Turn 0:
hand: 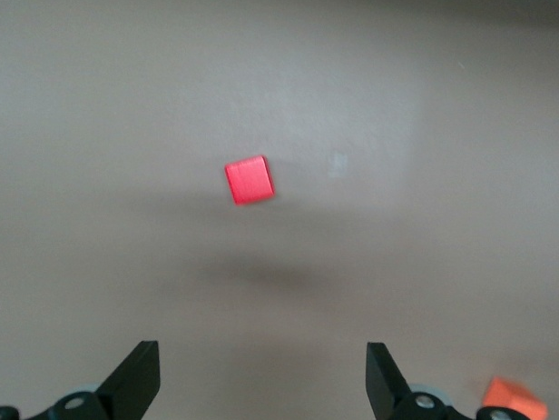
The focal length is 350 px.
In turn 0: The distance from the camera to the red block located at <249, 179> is 419 mm.
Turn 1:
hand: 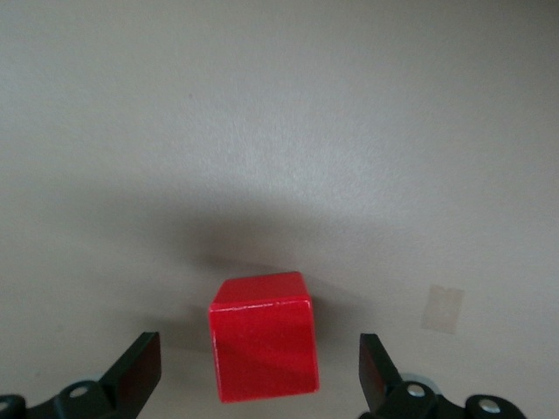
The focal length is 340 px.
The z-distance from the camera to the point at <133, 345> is 136 mm.
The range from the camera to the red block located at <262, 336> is 163 mm.
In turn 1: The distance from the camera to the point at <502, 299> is 217 mm.
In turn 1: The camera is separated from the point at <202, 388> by 212 mm.
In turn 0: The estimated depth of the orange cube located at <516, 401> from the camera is 461 mm.
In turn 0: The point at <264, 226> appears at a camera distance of 476 mm.
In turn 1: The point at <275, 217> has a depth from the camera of 207 mm.
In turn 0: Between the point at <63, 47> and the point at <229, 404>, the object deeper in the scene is the point at <229, 404>.
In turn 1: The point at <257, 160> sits 204 mm from the camera.
